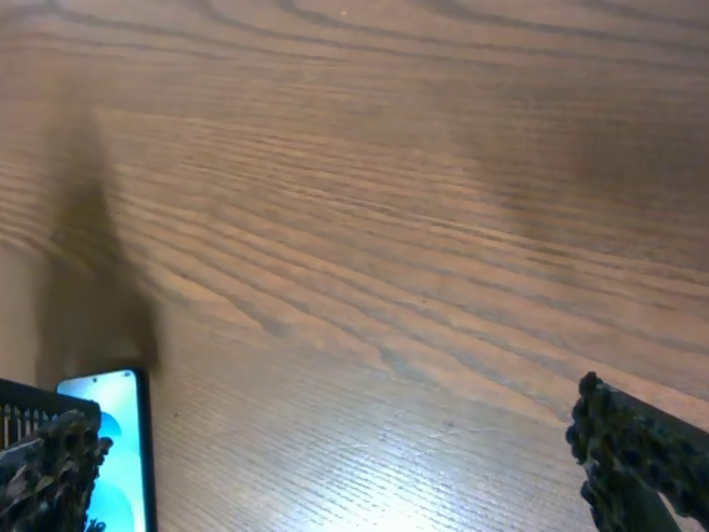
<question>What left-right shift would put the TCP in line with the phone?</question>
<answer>Estimate: 132 mm left.</answer>
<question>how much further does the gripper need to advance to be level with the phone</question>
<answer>About 156 mm.</answer>
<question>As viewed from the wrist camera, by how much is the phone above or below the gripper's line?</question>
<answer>Go 211 mm down.</answer>
